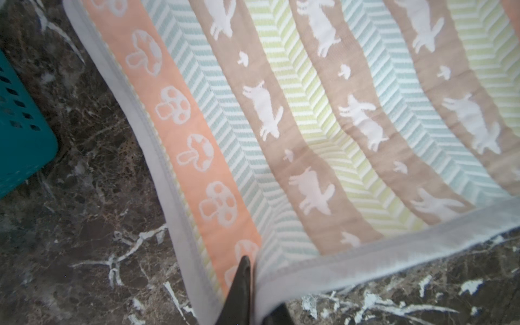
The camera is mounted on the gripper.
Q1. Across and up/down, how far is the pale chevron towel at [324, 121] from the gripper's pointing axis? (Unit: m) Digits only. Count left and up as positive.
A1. -0.057, 0.051

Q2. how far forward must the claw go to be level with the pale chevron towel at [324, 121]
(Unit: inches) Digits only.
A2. 3.1

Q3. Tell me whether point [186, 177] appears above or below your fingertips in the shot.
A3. above

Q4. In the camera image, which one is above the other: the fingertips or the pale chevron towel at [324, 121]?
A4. the pale chevron towel at [324, 121]

